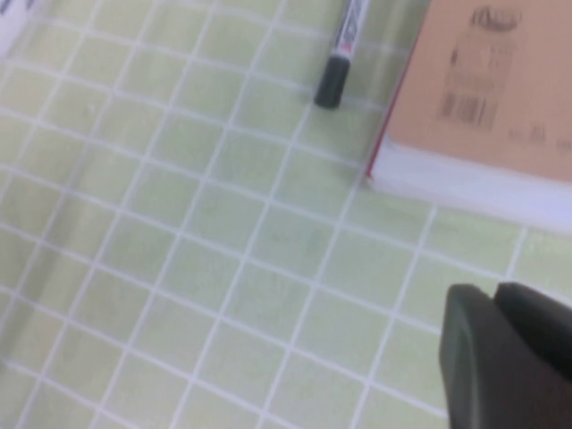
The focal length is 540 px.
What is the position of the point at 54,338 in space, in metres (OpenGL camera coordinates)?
(-0.144, -0.076, -0.350)

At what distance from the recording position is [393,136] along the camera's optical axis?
0.289 meters

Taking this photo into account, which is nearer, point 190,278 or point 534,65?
point 534,65

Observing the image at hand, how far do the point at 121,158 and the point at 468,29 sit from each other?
0.232 meters

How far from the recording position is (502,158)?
0.904ft

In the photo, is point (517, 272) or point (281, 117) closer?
point (517, 272)

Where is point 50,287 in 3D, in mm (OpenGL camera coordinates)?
(-151, -44, -360)

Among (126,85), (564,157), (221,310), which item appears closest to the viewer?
(564,157)

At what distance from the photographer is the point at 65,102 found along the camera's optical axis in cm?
39.5

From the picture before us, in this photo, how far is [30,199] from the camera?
1.250ft

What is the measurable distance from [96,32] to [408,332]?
30.8 centimetres

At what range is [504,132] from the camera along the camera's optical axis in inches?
10.94

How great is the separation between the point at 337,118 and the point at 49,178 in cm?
20.5

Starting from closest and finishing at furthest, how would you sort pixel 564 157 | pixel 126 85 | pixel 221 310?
pixel 564 157
pixel 221 310
pixel 126 85

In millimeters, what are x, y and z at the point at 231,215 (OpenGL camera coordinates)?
(-29, 3, -339)

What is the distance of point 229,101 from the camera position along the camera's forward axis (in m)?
0.360

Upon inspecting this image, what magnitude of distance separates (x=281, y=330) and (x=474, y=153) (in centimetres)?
14.4

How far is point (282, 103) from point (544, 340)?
0.279 m

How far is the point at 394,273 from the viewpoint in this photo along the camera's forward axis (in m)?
0.305

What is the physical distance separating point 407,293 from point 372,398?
0.060 meters

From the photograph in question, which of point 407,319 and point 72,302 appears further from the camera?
point 72,302

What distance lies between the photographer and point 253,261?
0.328 metres

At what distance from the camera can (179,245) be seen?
0.344 meters
